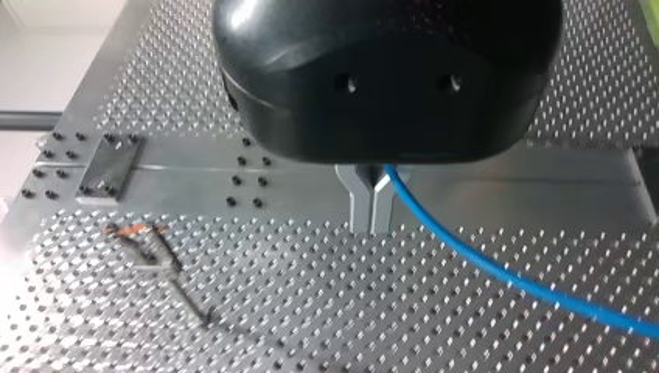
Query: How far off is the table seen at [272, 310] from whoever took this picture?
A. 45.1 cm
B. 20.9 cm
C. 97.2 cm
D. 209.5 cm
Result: A
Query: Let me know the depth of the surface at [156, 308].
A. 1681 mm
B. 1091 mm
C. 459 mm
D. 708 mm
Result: C
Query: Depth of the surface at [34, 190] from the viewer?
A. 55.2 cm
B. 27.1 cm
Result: A
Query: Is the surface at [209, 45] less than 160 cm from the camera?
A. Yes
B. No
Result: A
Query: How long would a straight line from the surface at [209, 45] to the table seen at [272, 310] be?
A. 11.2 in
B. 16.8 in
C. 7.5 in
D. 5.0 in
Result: B
